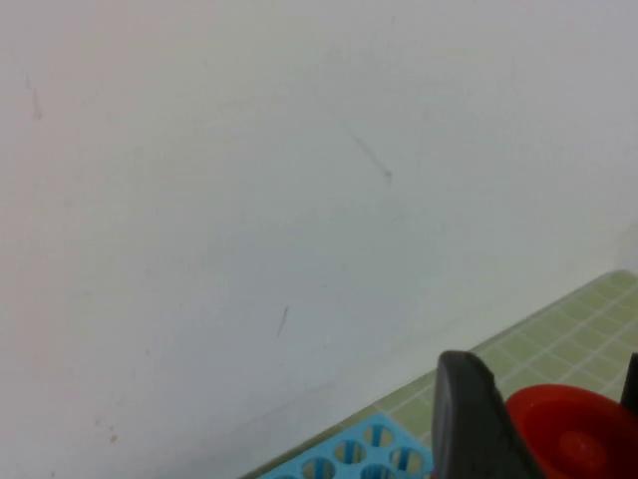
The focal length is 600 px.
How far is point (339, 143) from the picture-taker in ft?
1.363

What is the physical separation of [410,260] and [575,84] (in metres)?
0.238

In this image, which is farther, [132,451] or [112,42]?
[132,451]

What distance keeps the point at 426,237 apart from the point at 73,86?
327 mm

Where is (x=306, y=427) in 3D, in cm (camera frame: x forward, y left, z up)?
(53.6, 1.3, -16.1)

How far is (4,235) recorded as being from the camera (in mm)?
306

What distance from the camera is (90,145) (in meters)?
0.312

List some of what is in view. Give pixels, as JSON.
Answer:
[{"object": "red cap", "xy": [573, 439]}]

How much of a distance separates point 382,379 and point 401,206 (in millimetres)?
187

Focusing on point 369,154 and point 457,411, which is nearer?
point 457,411

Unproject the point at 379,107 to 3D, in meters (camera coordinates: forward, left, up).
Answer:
(0.425, -0.041, 0.097)

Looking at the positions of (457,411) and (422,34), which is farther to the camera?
(422,34)

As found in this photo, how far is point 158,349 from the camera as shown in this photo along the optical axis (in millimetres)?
397

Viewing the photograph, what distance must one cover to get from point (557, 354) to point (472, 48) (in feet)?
1.263

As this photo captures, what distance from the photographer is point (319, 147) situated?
15.96 inches

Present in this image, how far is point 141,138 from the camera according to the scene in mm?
327

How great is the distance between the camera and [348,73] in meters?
0.393

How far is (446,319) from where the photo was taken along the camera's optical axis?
0.615 m
